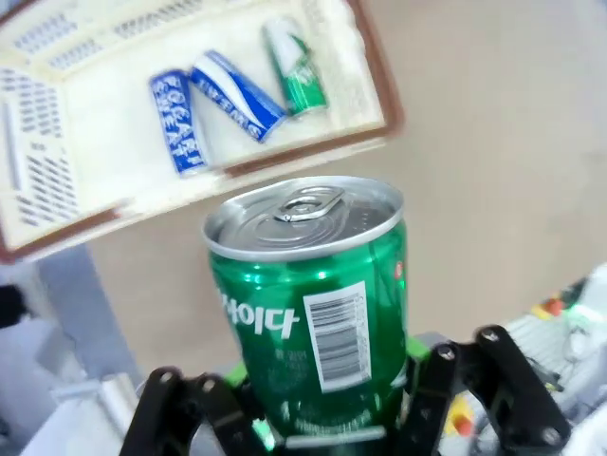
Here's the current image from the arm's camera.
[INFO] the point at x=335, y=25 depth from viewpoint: 29.7 cm
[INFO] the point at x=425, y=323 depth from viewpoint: 50.7 cm
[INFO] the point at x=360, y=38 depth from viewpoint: 27.9 cm
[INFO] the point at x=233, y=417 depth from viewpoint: 8.9 cm
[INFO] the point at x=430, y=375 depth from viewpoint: 9.4 cm
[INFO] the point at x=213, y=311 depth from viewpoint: 46.5 cm
